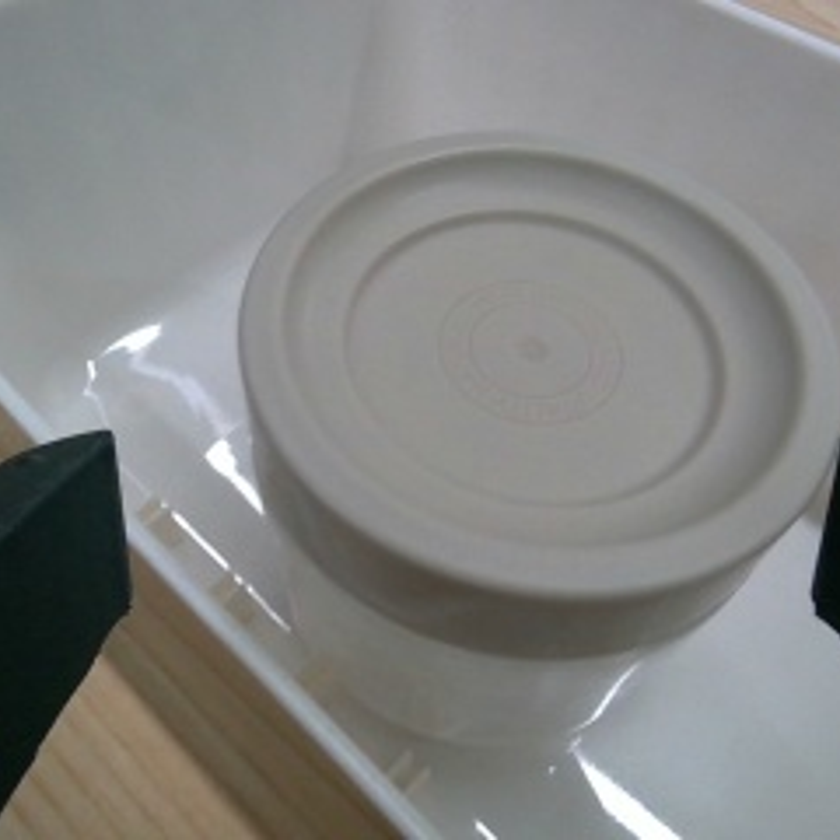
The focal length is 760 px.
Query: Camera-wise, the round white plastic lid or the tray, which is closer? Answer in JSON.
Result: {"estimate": "round white plastic lid"}
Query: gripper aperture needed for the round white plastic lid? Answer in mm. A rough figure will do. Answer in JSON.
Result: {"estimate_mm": 75}
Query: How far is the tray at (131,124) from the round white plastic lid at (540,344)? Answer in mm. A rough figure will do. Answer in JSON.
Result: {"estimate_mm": 122}
